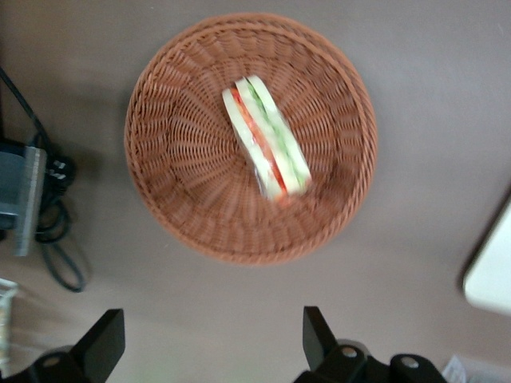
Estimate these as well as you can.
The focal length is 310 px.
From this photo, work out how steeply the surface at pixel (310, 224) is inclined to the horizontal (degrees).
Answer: 52°
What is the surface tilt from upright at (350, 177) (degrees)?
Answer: 25°
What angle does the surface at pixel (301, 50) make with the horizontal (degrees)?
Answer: 66°
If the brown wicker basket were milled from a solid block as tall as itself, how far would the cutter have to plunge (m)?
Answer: 0.045 m
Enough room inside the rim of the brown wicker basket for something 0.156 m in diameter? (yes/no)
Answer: yes
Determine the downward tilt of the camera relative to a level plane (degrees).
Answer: 71°
